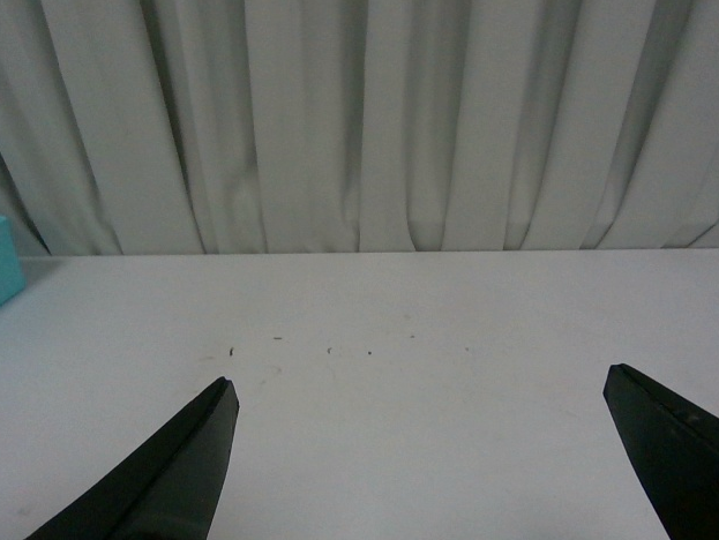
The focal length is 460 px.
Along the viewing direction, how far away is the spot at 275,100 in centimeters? 55.0
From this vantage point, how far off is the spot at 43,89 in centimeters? 54.9
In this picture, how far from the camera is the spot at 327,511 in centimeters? 35.2
